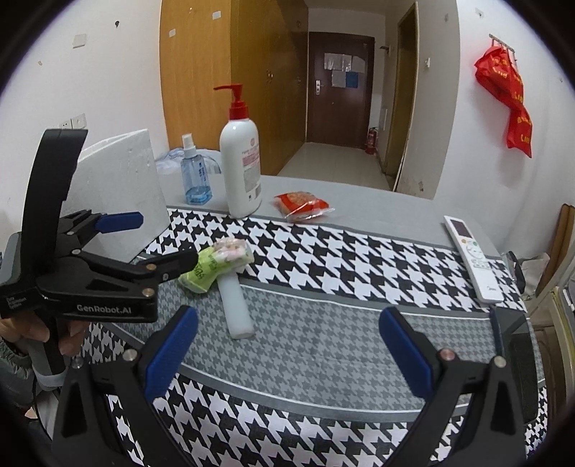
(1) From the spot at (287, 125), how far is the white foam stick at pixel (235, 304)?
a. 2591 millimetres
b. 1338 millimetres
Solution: a. 2591 millimetres
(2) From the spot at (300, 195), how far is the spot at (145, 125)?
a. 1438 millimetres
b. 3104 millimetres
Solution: a. 1438 millimetres
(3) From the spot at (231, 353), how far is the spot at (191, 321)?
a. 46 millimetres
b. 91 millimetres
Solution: b. 91 millimetres
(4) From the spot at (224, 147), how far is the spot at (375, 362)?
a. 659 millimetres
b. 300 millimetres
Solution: b. 300 millimetres
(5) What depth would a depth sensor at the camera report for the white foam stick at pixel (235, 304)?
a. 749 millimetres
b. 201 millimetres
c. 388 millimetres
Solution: b. 201 millimetres
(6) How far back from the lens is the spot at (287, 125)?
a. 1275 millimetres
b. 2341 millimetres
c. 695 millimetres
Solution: b. 2341 millimetres
